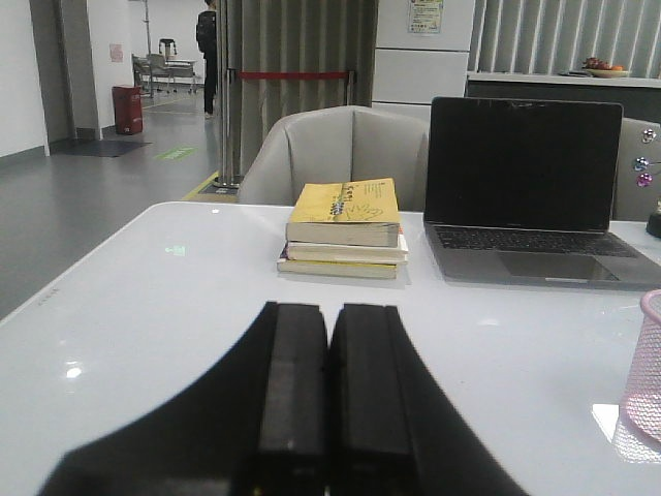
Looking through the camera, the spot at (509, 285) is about 0.636m away.
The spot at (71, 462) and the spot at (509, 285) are 0.629m apart.
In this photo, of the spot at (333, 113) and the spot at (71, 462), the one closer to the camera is the spot at (71, 462).
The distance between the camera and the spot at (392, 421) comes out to 0.076m.
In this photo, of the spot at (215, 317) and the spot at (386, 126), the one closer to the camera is the spot at (215, 317).
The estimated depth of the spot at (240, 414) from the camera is 0.076m.
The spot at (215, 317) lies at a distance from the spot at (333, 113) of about 0.658m.
